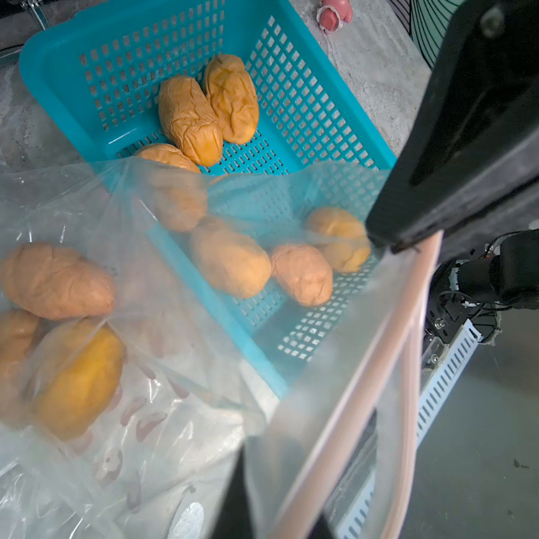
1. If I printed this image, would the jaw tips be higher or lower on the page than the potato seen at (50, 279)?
lower
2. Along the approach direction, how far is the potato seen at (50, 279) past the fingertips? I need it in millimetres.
approx. 154 mm
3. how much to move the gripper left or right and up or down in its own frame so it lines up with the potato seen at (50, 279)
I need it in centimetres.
left by 17.5 cm, then down by 2.4 cm
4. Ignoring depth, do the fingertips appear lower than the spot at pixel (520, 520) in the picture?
no
